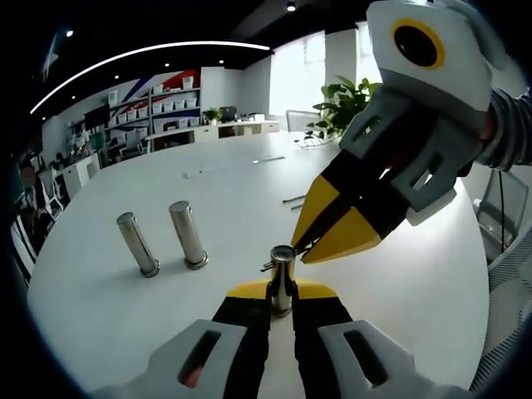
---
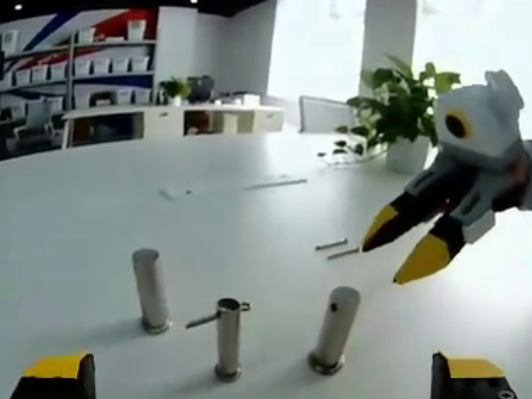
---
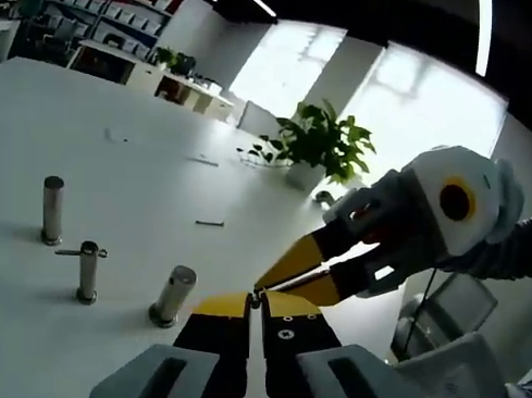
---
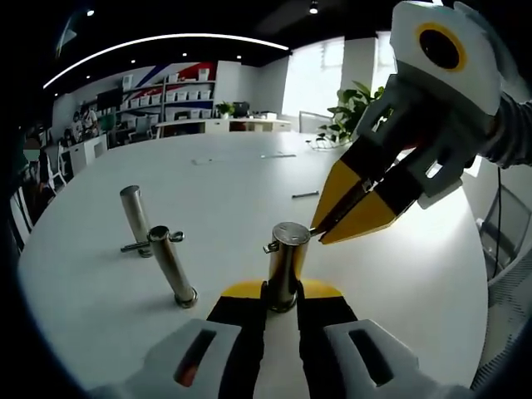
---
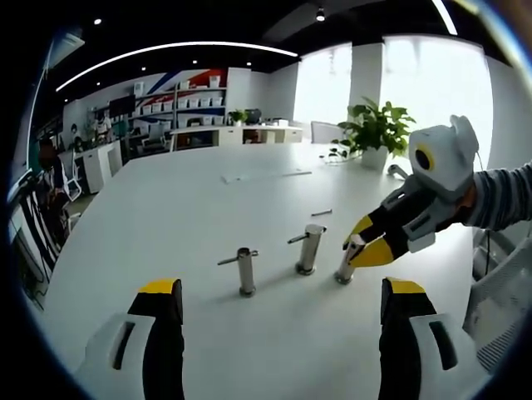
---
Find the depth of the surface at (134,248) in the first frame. 11.6 cm
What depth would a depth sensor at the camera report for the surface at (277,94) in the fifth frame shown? 438.6 cm
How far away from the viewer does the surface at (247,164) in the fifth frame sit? 62.6 cm
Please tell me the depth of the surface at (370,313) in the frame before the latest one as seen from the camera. 10.5 cm
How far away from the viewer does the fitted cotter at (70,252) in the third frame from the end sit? 10.7 cm
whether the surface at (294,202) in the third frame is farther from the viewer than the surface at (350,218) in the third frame Yes
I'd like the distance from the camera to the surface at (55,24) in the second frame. 332.8 cm
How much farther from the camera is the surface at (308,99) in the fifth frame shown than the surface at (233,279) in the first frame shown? 327.6 cm
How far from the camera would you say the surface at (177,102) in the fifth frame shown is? 348.7 cm
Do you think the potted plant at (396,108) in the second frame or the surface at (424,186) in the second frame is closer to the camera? The surface at (424,186) in the second frame
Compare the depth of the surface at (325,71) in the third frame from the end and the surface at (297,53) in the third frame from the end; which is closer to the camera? The surface at (325,71) in the third frame from the end
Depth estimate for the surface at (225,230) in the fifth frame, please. 27.8 cm
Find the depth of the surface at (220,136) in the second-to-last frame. 76.7 cm
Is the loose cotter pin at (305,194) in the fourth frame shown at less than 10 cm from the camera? No
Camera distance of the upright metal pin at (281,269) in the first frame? 9.1 cm
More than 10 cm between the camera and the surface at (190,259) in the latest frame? Yes
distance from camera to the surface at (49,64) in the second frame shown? 340.0 cm
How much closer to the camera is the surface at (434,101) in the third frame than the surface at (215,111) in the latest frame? 215.3 cm
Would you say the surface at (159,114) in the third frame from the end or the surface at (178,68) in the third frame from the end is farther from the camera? The surface at (178,68) in the third frame from the end
